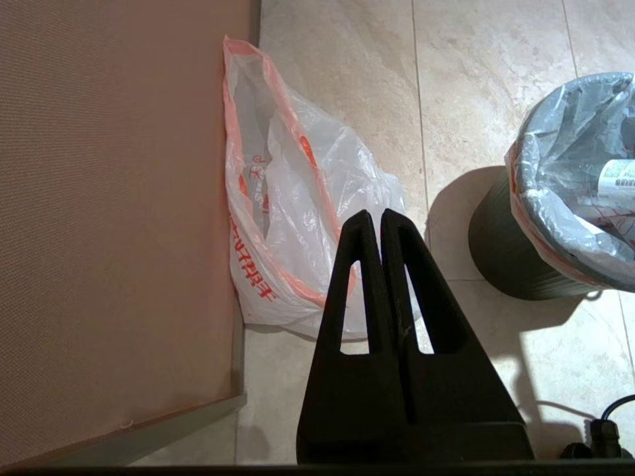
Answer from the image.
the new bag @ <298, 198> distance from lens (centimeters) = 58
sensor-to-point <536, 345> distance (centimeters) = 67
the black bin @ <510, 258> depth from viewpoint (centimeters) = 57
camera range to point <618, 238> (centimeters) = 53
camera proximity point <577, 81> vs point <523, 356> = point <577, 81>
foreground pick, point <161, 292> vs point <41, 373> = point <41, 373>
